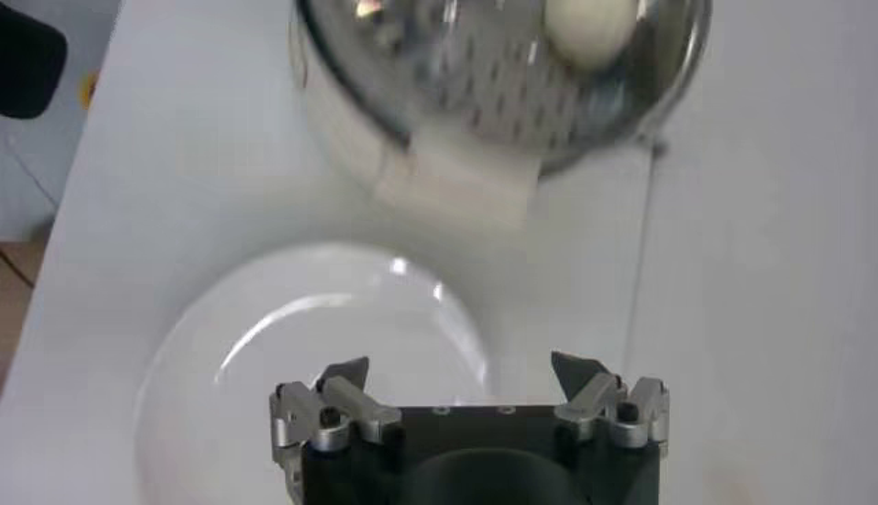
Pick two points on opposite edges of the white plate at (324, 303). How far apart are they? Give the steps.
Physical size ≈ 29.1 cm
Opposite edges: (137, 449), (449, 292)
Size in the image = √((449 − 137)² + (449 − 292)²) = 349 px
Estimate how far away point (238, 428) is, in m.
0.389
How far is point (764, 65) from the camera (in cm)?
49.5
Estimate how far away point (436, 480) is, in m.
0.127
